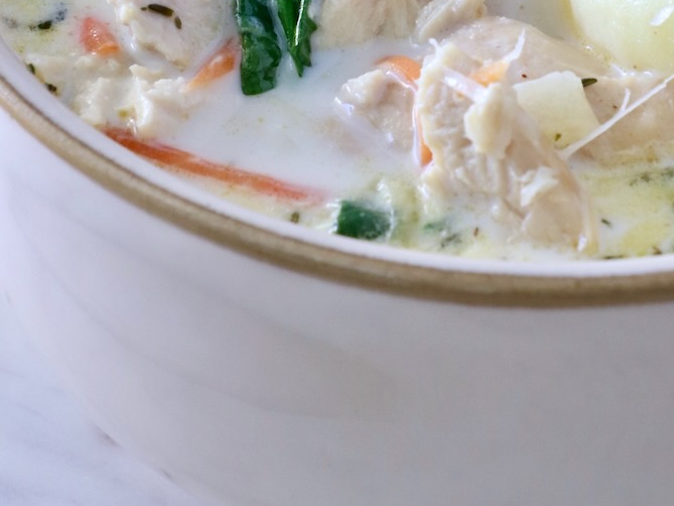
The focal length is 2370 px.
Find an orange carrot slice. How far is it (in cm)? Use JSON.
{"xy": [213, 167], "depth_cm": 25.9}
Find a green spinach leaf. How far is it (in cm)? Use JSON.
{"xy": [272, 1], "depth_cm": 27.4}
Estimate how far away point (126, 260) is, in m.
0.23
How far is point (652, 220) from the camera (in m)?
0.25
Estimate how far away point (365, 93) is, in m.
0.26
